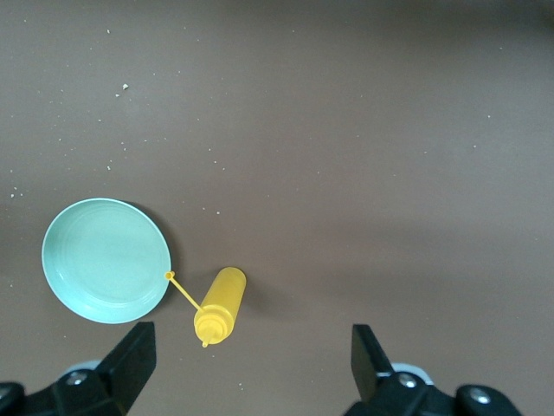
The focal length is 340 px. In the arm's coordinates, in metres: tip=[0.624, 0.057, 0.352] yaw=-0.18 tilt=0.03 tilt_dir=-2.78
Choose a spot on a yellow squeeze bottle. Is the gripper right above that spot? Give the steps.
Yellow squeeze bottle: pixel (216, 315)
Spot straight below the gripper: (276, 217)
Offset right in the picture ≈ -0.068 m
Offset up in the picture ≈ -0.094 m
Picture right, in the arm's axes = (cos(yaw), sin(yaw)) = (cos(-0.18), sin(-0.18)) = (0.984, -0.179)
Picture up, in the arm's axes = (-sin(yaw), cos(yaw)) = (0.179, 0.984)
Move = offset right × picture right + offset up × picture up = -0.068 × (0.984, -0.179) + (-0.094) × (0.179, 0.984) = (-0.084, -0.080) m
Target = tip + move = (0.624, 0.057) + (-0.084, -0.080) = (0.540, -0.023) m
Distance to move = √((-0.084)² + (-0.080)²) = 0.116 m
Lined up (within 0.02 m)? 0.116 ≥ 0.02, so no
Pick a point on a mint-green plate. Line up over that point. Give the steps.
Mint-green plate: pixel (106, 260)
Spot straight below the gripper: (276, 217)
Offset right in the picture ≈ -0.269 m
Offset up in the picture ≈ -0.065 m
Picture right, in the arm's axes = (cos(yaw), sin(yaw)) = (cos(-0.18), sin(-0.18)) = (0.984, -0.179)
Picture up, in the arm's axes = (-sin(yaw), cos(yaw)) = (0.179, 0.984)
Move = offset right × picture right + offset up × picture up = -0.269 × (0.984, -0.179) + (-0.065) × (0.179, 0.984) = (-0.276, -0.016) m
Target = tip + move = (0.624, 0.057) + (-0.276, -0.016) = (0.348, 0.041) m
Distance to move = √((-0.276)² + (-0.016)²) = 0.276 m
Lined up before moving (within 0.02 m)? 0.276 ≥ 0.02, so no
